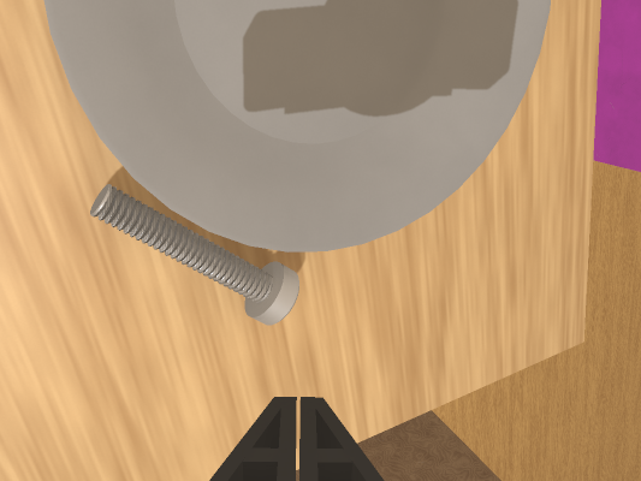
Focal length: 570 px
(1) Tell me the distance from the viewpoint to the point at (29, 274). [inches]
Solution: Around 9.8 inches.
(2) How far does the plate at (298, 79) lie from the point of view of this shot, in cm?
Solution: Around 26.7 centimetres.
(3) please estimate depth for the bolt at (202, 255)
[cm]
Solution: Around 25.7 centimetres.
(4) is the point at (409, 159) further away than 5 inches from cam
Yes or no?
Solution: Yes.
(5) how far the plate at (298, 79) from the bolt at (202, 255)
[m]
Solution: Around 0.093 metres.
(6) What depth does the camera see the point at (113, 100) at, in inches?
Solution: Around 8.8 inches.
